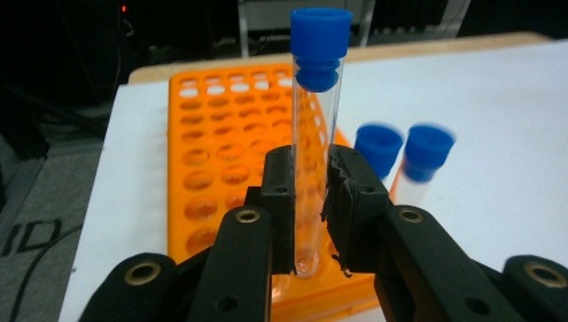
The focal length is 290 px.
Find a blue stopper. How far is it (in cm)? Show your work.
Pixel: (430, 141)
Endpoints: (411, 177), (436, 128)
Apparent size = √((436 − 411)² + (177 − 128)²) = 55 px
Actual size ≈ 2.1 cm
Distance from the camera = focal length × actual size ÷ apparent size = 290 × 2.1 ÷ 55 = 11.1 cm
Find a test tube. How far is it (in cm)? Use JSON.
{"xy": [320, 24], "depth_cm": 6.1}
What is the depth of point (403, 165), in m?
0.118
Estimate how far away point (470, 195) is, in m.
0.242
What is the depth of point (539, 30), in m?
1.109
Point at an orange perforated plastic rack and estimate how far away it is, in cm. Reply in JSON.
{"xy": [229, 120], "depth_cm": 22.9}
